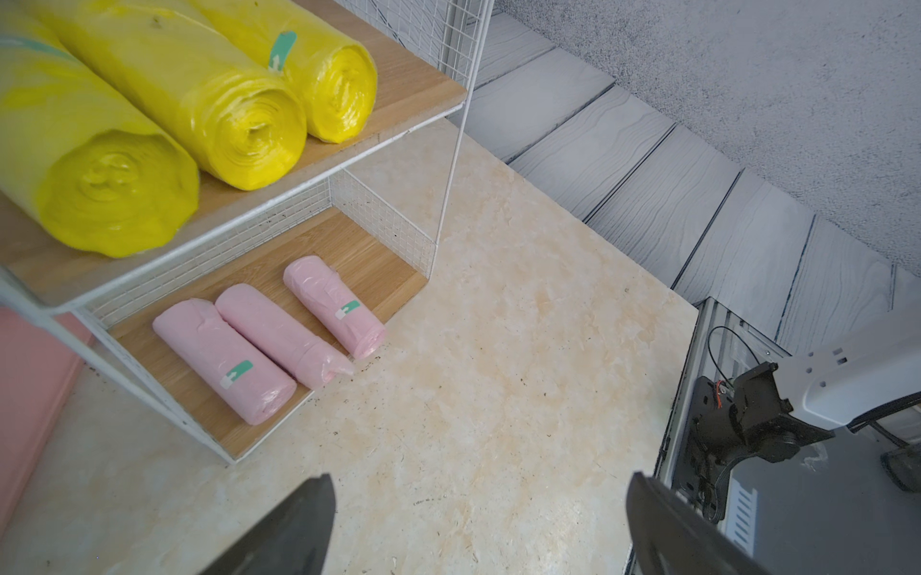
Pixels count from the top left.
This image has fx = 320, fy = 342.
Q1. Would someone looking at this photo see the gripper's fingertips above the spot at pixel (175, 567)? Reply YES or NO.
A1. YES

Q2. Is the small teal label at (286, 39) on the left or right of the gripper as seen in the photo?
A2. Left

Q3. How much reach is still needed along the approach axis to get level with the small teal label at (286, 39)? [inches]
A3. ~5.8 inches

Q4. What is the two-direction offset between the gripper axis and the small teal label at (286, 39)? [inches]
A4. 3.8 inches to the left, 5.1 inches up

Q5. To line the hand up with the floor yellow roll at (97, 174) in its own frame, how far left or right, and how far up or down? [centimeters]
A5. 13.7 centimeters to the left, 7.5 centimeters up

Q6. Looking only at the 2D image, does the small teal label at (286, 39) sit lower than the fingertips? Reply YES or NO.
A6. NO

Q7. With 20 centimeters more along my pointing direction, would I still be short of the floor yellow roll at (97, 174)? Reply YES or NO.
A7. NO

